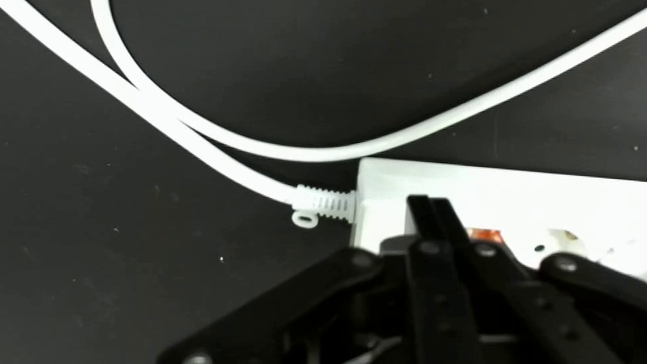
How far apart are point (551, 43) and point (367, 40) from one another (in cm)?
7.8

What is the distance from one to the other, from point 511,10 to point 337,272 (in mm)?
144

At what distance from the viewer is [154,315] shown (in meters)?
0.308

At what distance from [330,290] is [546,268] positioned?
5.5 cm

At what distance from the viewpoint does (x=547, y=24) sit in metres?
0.199

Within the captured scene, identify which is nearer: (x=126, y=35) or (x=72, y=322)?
(x=126, y=35)

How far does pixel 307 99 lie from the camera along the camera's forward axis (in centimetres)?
22.4

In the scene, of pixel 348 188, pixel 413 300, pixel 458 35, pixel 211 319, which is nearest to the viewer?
pixel 413 300

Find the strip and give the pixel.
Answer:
(581, 199)

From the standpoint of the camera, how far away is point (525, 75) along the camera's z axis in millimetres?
211

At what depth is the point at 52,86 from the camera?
22.9cm

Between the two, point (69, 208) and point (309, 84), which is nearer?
point (309, 84)

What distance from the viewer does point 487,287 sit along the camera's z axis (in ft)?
0.361

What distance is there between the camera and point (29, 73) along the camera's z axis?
0.226 m

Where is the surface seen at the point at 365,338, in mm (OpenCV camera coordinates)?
(11, 40, 124)

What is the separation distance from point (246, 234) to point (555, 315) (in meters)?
0.196

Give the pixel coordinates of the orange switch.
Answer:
(485,236)

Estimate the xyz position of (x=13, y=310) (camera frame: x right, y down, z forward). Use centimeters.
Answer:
(-19.3, 8.0, 31.4)

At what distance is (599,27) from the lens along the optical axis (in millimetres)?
199
